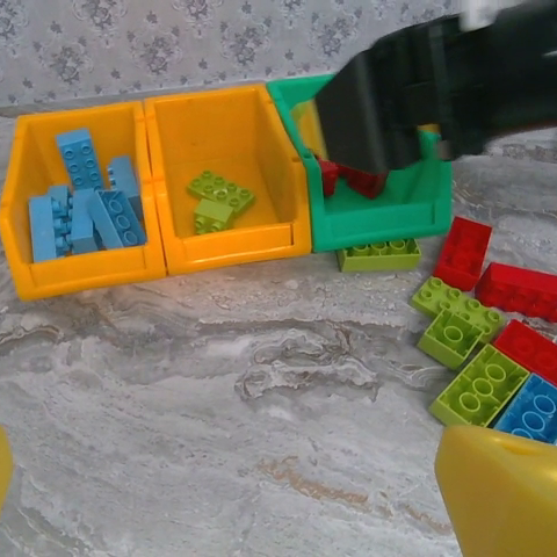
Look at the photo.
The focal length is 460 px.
1. With 0.2 meters more along my pointing direction, would I still be short of the lime brick?
yes
2. Which way should the end effector shift to line up with the lime brick, left or right? Reply in plain English.
The lime brick lies to the gripper's right.
